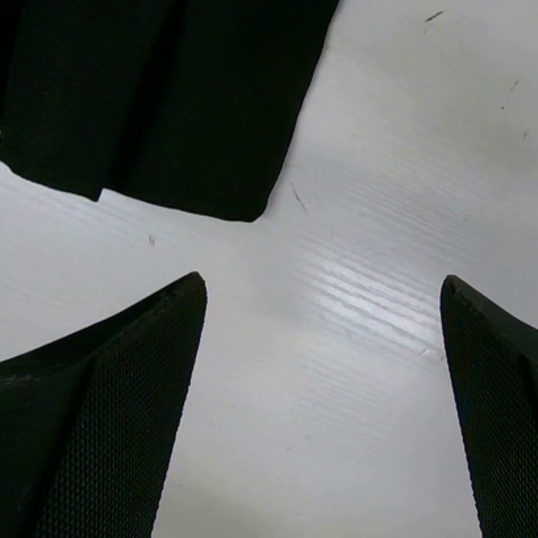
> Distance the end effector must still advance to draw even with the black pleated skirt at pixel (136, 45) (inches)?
3.4
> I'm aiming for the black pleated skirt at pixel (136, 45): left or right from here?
left
